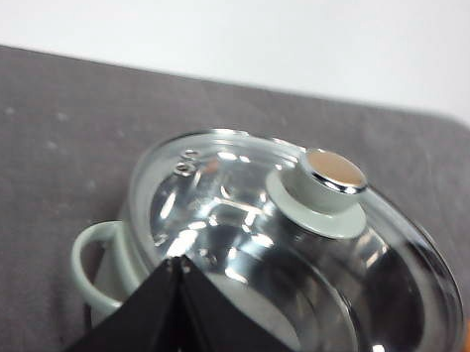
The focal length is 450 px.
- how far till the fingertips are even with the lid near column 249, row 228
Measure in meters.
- Approximately 0.232 m.
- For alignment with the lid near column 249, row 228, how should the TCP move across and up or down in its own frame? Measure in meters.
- Right: 0.062 m, then down: 0.103 m.
